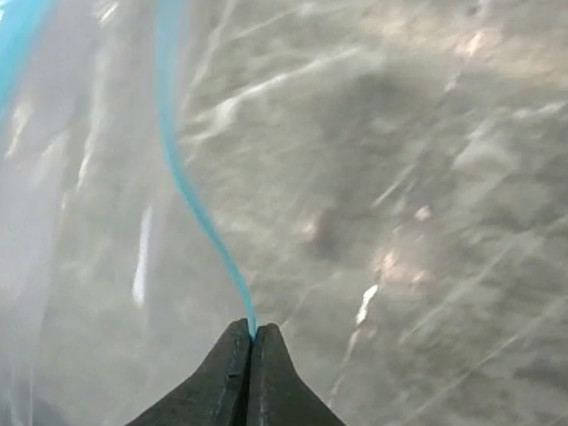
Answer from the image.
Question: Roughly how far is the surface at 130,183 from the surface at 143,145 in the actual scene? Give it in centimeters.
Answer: 2.7

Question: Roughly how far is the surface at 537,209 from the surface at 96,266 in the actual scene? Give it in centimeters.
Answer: 27.8

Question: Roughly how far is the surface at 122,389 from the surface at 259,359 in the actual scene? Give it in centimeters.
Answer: 31.0

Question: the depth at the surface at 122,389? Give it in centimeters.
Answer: 39.3

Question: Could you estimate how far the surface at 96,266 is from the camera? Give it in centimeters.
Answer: 39.9

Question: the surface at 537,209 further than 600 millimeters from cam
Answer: No

